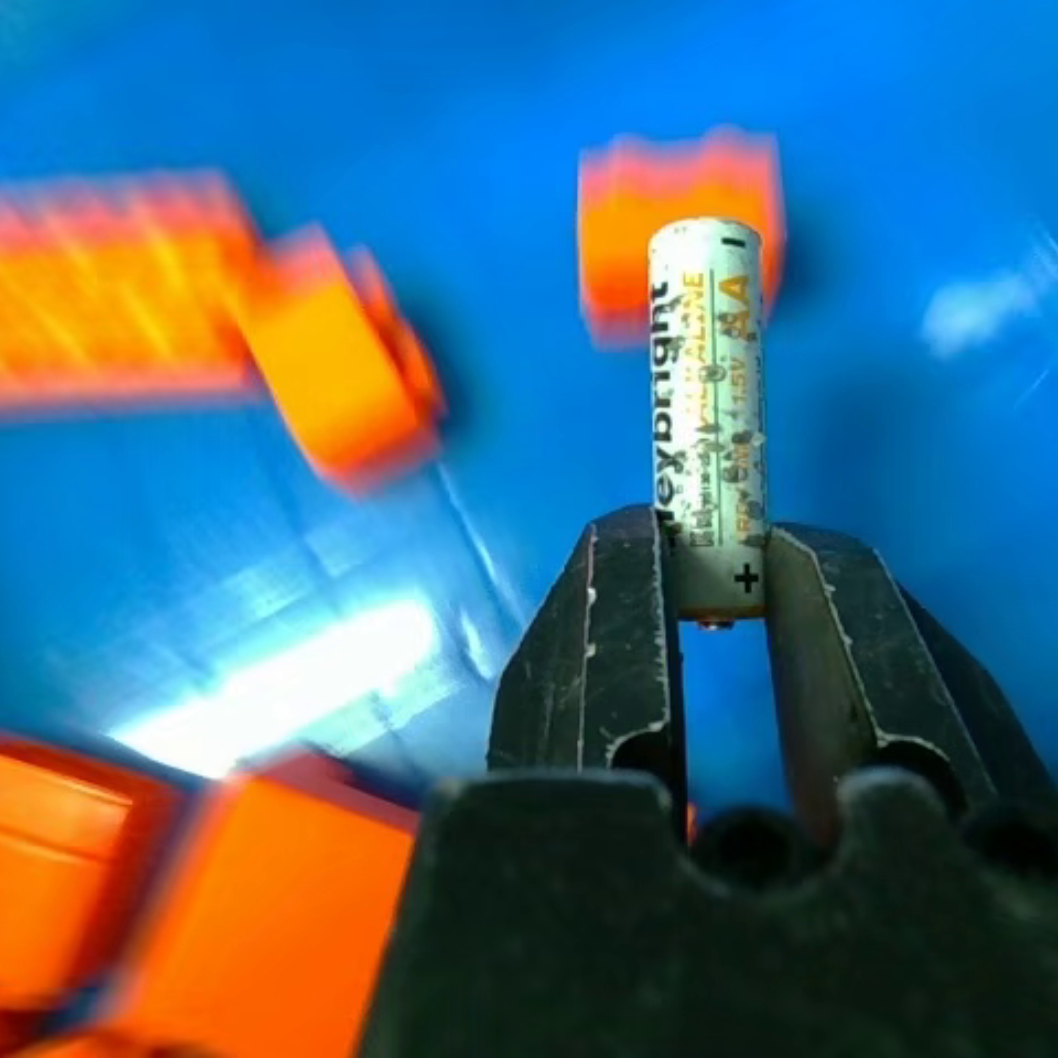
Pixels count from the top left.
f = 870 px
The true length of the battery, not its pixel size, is 2.0 in.
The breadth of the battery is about 0.6 in.
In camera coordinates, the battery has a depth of 4.3 in.
